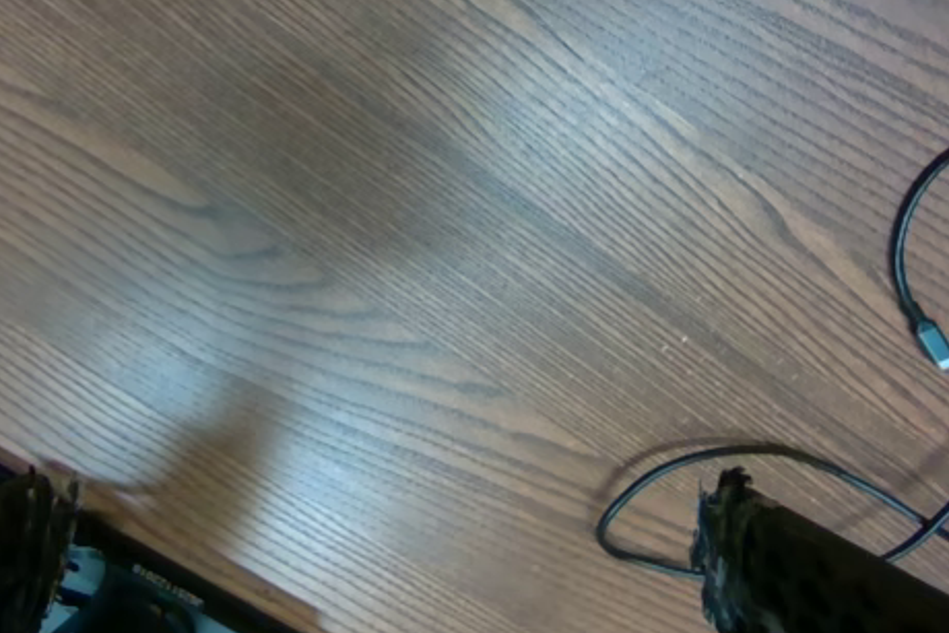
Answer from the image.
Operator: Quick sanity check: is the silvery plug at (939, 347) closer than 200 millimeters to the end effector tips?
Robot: Nope.
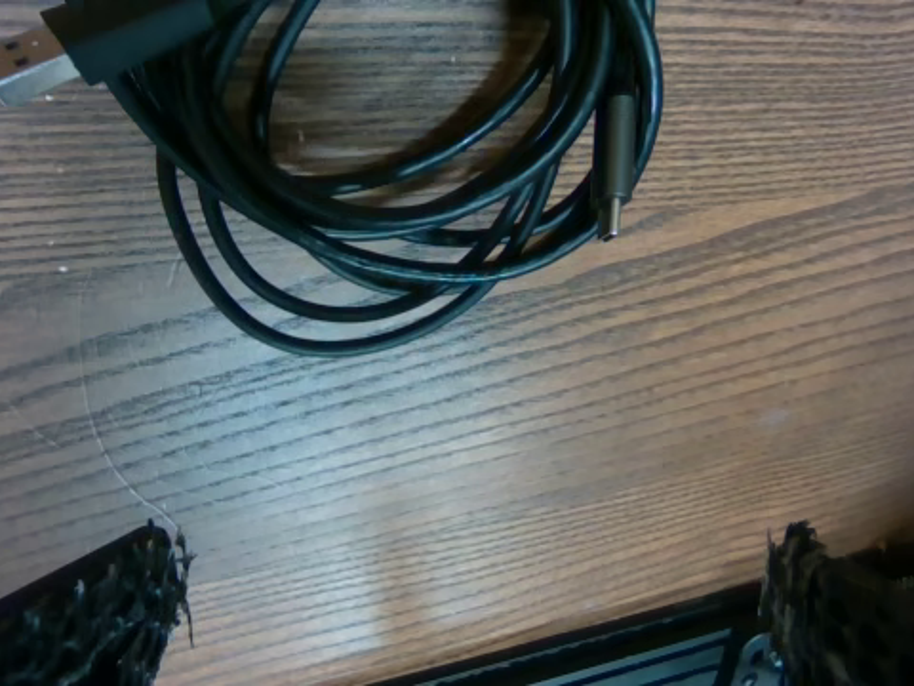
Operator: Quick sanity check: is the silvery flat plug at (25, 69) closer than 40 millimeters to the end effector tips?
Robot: Nope.
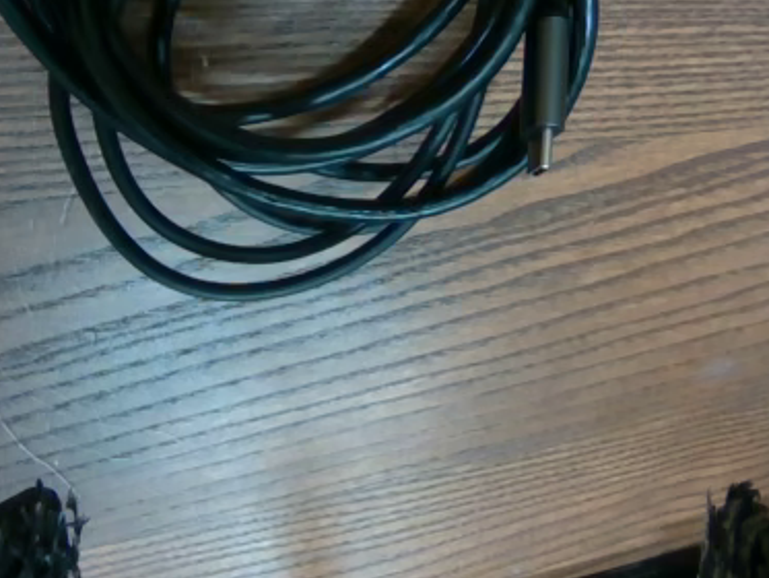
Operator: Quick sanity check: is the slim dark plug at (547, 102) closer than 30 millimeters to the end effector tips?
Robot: Nope.
